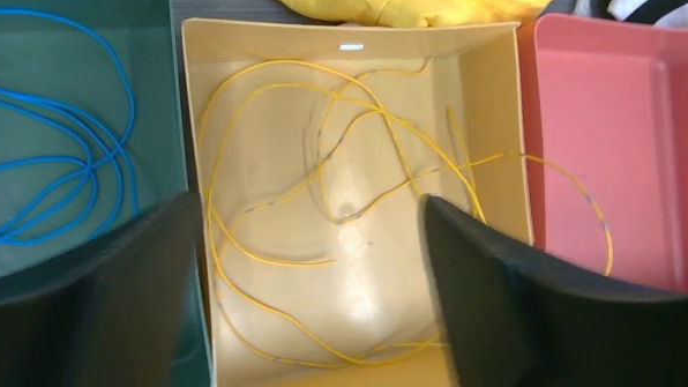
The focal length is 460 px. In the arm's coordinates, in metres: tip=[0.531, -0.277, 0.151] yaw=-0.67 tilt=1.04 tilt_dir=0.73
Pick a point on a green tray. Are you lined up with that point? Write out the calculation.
Green tray: pixel (24, 54)
Spot straight below the gripper: (251, 208)
Offset right in the picture ~ -0.124 m
Offset up in the picture ~ 0.081 m
Picture right, in the arm's axes = (cos(yaw), sin(yaw)) = (cos(-0.67), sin(-0.67)) = (0.784, -0.621)
Picture up, in the arm's axes = (-sin(yaw), cos(yaw)) = (0.621, 0.784)
Move = offset right * picture right + offset up * picture up = -0.124 * (0.784, -0.621) + 0.081 * (0.621, 0.784) = (-0.047, 0.141) m
Target = tip + move = (0.531, -0.277) + (-0.047, 0.141) = (0.484, -0.136) m
Length of the move = sqrt((-0.047)**2 + 0.141**2) = 0.149 m
Lined up (within 0.02 m)? 0.149 >= 0.02, so no
